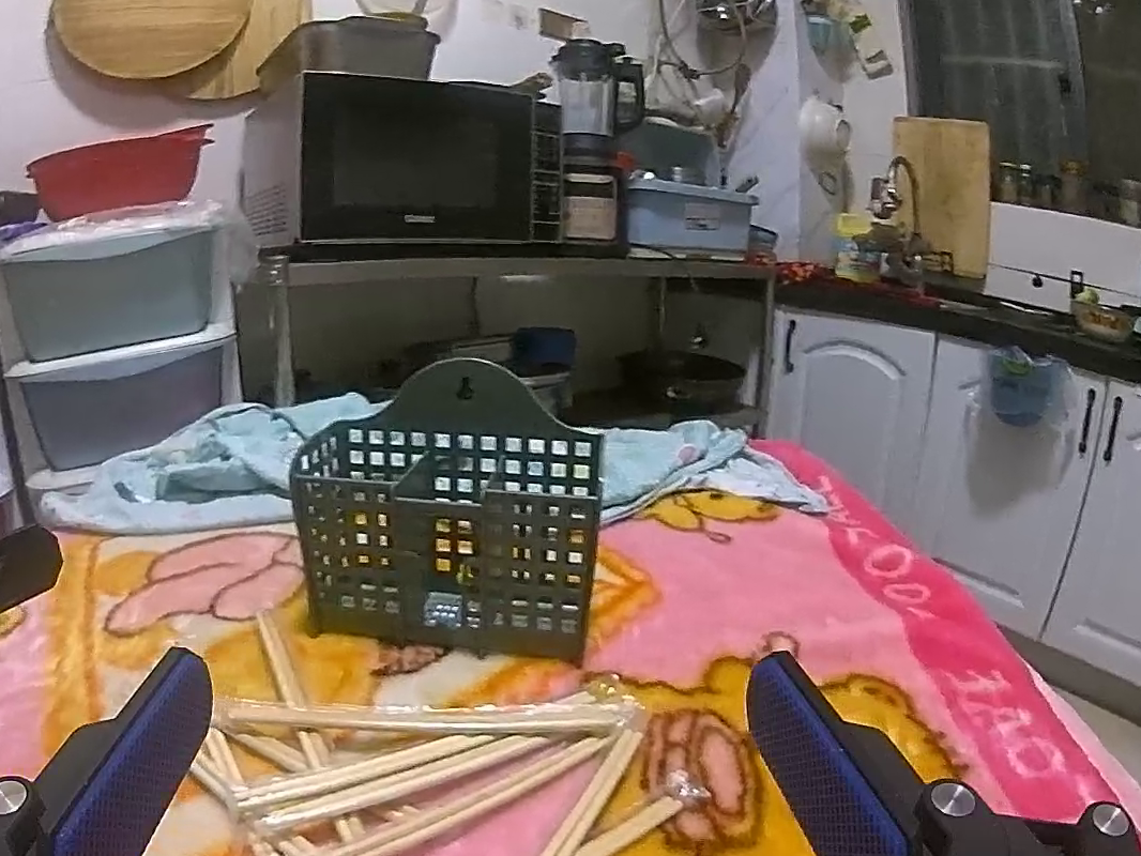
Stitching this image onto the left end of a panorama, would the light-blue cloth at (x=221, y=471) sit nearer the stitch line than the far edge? no
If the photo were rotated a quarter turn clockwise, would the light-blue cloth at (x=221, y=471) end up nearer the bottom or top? top
